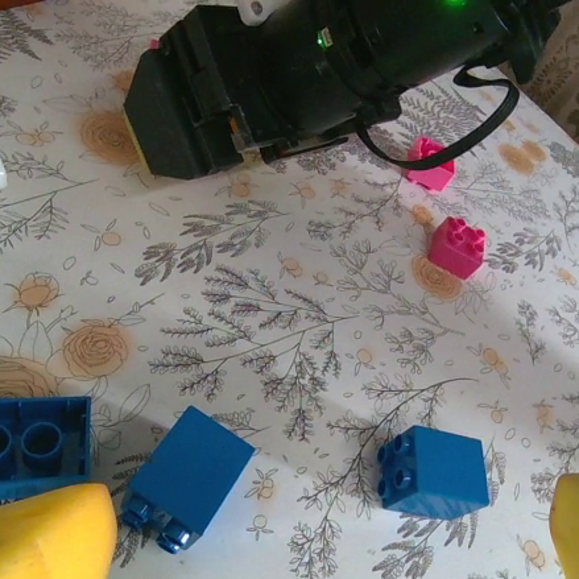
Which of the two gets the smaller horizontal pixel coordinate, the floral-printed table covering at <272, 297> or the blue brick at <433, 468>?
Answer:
the floral-printed table covering
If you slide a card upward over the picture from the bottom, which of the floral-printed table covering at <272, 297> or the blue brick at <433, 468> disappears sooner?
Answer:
the blue brick
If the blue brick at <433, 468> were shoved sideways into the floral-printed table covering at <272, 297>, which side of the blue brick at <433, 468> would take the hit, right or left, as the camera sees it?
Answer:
left
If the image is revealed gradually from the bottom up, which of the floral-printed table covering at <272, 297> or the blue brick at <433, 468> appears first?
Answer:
the blue brick
